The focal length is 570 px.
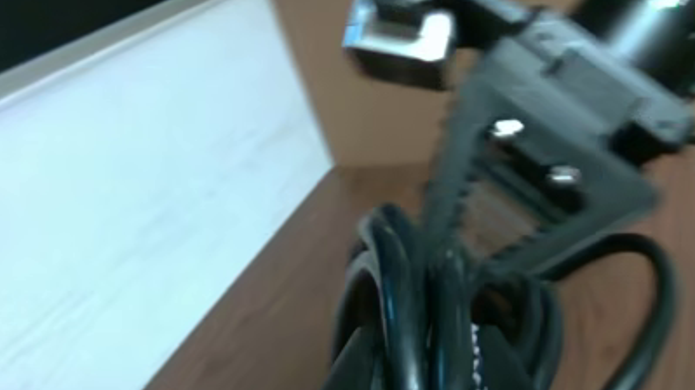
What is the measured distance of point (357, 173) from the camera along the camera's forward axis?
1.045 metres

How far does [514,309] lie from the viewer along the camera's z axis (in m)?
0.164

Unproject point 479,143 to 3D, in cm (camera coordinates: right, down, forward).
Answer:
(3.9, -1.5, 16.4)

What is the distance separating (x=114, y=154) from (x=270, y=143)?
0.944 feet

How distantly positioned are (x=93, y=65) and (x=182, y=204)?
20.8 cm

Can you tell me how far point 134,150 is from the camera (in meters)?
0.745

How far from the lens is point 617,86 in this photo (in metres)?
0.157

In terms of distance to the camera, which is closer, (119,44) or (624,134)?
(624,134)

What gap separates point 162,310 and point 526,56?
27.43 inches

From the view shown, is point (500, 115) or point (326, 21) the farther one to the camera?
point (326, 21)

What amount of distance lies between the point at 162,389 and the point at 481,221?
65.4cm

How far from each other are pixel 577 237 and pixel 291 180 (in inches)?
33.91

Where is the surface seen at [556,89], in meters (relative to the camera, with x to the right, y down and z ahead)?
(0.061, -0.031, 0.156)

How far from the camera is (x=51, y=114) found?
657 millimetres

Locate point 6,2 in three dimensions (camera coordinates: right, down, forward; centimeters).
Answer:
(-40.1, -23.0, 72.1)

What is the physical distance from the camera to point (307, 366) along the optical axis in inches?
26.41

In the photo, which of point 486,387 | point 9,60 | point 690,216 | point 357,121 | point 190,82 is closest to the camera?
point 486,387

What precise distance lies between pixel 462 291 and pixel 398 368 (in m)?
0.020

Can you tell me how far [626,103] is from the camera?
15.5 cm

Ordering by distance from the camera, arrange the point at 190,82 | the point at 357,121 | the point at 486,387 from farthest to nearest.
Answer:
the point at 357,121 → the point at 190,82 → the point at 486,387

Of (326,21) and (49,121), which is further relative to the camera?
(326,21)

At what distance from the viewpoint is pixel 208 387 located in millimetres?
703

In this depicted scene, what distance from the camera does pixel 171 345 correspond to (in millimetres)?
782
